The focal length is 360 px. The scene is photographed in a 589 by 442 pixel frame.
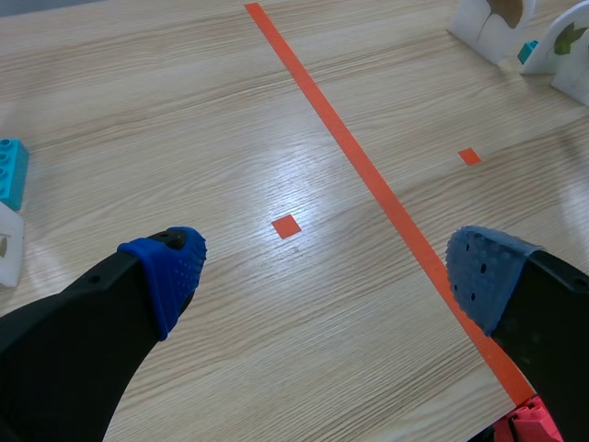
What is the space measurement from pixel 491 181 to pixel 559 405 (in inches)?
13.19

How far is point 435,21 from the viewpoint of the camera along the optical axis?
0.487m

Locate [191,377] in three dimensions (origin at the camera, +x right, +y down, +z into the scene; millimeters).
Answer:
(-77, 108, 261)

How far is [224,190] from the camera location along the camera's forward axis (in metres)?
0.336

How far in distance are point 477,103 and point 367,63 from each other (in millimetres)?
137

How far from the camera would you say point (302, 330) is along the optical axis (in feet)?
0.931

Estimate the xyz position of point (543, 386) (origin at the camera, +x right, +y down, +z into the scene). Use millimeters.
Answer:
(56, 36, 82)

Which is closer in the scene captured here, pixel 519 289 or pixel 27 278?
pixel 519 289

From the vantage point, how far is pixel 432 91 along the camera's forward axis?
42.4 cm

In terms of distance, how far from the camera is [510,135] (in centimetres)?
40.2

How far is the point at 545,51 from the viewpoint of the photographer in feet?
1.408

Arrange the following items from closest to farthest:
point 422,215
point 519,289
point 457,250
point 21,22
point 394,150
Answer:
point 519,289, point 457,250, point 422,215, point 394,150, point 21,22

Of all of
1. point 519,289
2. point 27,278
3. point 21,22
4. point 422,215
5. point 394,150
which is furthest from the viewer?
point 21,22

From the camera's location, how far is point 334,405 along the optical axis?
0.260m

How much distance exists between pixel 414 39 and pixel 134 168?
382 millimetres

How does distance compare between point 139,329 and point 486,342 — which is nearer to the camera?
point 139,329

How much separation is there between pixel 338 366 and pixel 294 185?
165 millimetres

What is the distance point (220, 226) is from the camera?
31.9 cm

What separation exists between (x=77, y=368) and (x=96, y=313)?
0.011 metres

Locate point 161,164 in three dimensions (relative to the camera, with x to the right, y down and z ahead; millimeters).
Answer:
(-130, -61, 343)

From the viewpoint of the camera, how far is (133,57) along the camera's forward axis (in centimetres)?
40.7

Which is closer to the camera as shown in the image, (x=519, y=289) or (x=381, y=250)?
(x=519, y=289)

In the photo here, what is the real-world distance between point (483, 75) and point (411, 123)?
0.140m
